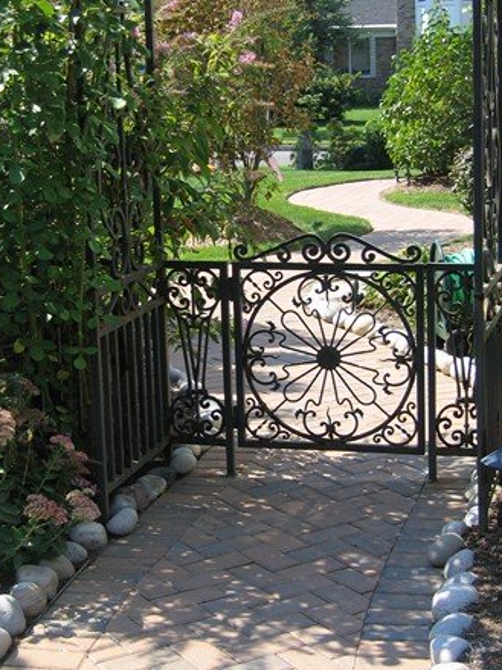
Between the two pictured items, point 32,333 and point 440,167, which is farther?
point 440,167

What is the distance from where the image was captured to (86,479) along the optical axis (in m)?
5.15

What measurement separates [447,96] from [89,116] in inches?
511

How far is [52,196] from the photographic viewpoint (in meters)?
4.74

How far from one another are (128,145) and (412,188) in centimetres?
1296

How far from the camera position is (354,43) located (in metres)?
42.8

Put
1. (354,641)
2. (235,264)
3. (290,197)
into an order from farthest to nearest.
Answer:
(290,197), (235,264), (354,641)

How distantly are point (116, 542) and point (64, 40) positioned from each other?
195cm

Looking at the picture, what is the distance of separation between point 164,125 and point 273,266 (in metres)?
0.81

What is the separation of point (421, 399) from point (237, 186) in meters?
1.81

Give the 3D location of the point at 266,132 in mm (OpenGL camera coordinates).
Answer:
(146, 1937, -12263)

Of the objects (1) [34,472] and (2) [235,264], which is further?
(2) [235,264]

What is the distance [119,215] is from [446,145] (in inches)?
509

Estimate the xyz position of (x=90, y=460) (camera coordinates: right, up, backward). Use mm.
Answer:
(-632, -494, -5112)

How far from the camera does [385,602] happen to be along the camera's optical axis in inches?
177

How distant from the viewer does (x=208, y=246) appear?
1275 cm

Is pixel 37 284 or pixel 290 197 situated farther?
pixel 290 197

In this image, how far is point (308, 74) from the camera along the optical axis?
47.2 ft

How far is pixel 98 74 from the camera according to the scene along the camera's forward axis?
16.1 feet

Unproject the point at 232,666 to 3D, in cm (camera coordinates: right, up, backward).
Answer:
(-6, -103, -404)

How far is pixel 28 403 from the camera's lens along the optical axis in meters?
5.13

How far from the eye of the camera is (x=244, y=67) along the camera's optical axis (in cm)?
651

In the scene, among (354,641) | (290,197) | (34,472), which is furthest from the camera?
(290,197)
